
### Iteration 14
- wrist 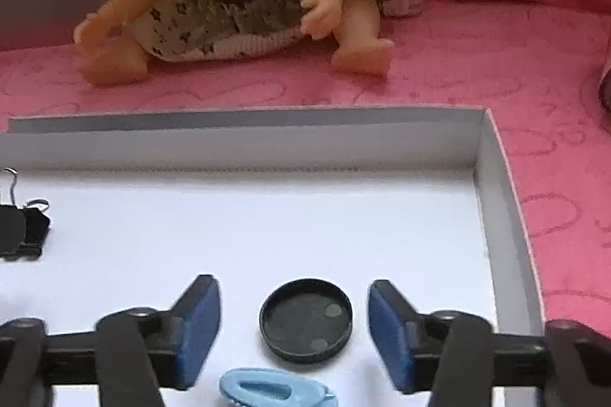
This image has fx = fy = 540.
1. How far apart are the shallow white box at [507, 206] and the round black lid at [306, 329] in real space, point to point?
3.4 in

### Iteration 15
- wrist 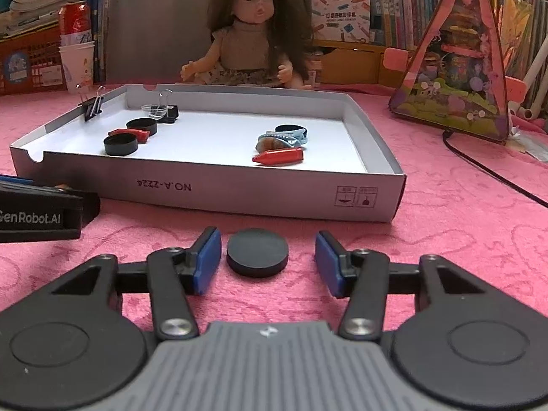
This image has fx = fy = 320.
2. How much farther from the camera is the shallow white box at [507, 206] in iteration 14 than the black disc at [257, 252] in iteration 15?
1.5 in
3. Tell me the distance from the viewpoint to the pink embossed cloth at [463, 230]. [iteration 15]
7.4 in
